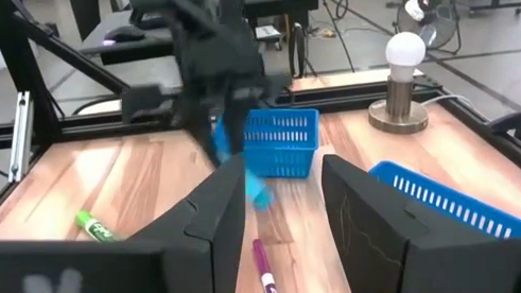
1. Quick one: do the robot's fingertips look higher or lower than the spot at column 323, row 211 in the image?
higher
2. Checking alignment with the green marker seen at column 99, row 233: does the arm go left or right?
left
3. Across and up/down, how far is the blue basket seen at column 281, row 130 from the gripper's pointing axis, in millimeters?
right 37 millimetres; down 169 millimetres
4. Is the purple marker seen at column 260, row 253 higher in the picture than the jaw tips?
no
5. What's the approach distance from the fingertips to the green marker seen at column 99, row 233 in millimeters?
227 millimetres
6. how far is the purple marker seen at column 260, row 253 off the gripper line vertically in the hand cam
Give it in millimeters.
down 218 millimetres
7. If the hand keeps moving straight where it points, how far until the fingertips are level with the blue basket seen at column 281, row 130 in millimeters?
399 millimetres
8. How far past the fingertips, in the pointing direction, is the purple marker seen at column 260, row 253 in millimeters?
192 millimetres
